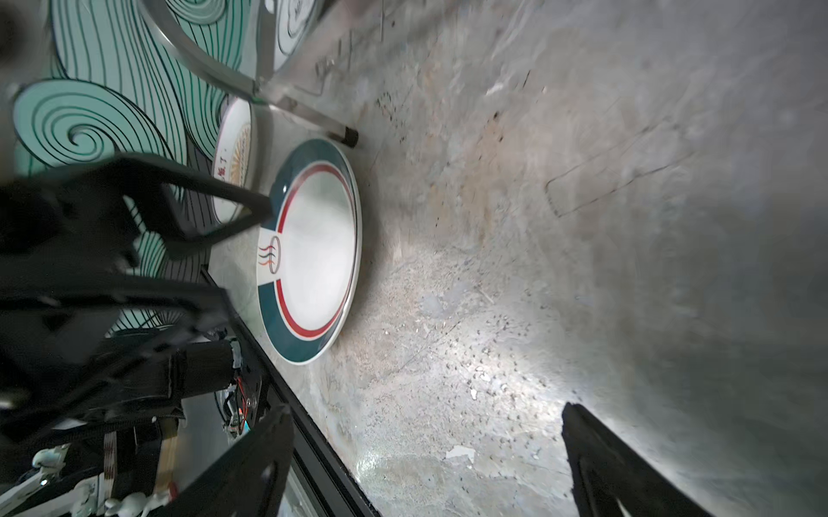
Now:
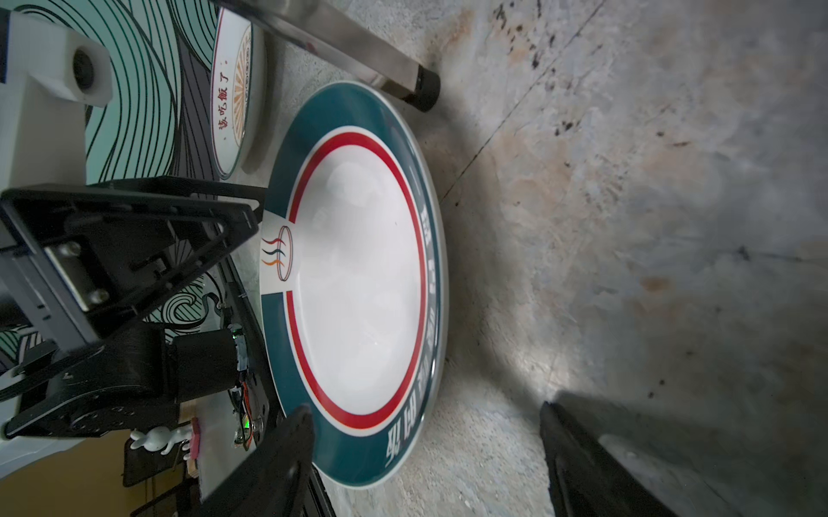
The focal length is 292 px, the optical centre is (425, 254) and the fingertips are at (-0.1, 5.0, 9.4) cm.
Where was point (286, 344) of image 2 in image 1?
[277, 313]
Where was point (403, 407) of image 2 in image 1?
[343, 305]
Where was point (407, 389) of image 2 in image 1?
[346, 294]
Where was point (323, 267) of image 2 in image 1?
[302, 250]
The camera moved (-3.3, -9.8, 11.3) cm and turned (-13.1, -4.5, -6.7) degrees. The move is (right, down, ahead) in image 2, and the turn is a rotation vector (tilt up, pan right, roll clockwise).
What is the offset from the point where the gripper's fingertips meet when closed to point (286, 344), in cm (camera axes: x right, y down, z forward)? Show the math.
Same point in image 1: (277, 313)
Lens distortion: small
Without the rotation = (277, 313) rotated by (13.1, 4.5, 6.7) degrees = (305, 229)
Disparity in y = 229 − 344 = -115 px
Pixels from centre = 229 − 254 = -25 px
Depth = (focal length × move down − pixels from centre × move ahead) / disparity = (292 × (-9.8) − (-25) × 11.3) / (-115) = (-2861.6 − (-282.5)) / (-115) = -2579.1 / (-115) = 22.4 cm
Right of the camera ≈ -10.7 cm
Down from the camera ≈ 6.5 cm
Offset = (right, down, depth) − fingertips = (-10.7, 6.5, 22.4) − (-0.1, 5.0, 9.4) = (-10.6, 1.5, 13.0) cm
Would closing now pinch that exact spot? no
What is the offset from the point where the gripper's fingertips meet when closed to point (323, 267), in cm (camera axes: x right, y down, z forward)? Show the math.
Same point in image 1: (302, 250)
Lens distortion: small
Without the rotation = (302, 250) rotated by (13.1, 4.5, 6.7) degrees = (330, 170)
Disparity in y = 170 − 267 = -97 px
Pixels from centre = 170 − 254 = -84 px
Depth = (focal length × move down − pixels from centre × move ahead) / disparity = (292 × (-9.8) − (-84) × 11.3) / (-97) = (-2861.6 − (-949.2)) / (-97) = -1912.4 / (-97) = 19.7 cm
Right of the camera = (x − centre x) × depth / focal length = (323 − 425) × 19.7 / 292 = -6.9 cm
Down from the camera = (y − centre y) × depth / focal length = (267 − 254) × 19.7 / 292 = 0.9 cm
Offset = (right, down, depth) − fingertips = (-6.9, 0.9, 19.7) − (-0.1, 5.0, 9.4) = (-6.8, -4.1, 10.3) cm
Would closing now pinch that exact spot? no
